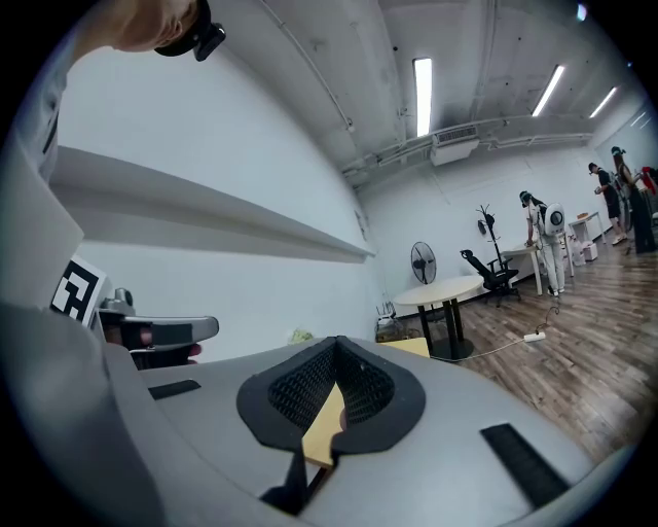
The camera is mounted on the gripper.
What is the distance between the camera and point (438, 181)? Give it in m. Maybe 2.70 m.
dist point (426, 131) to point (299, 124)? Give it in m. I'd say 1.80 m.
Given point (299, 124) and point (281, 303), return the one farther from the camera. Point (299, 124) is the farther one.
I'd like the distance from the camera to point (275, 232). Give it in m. The depth is 0.85 m.
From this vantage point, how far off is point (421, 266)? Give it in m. Somewhere near 2.53 m.
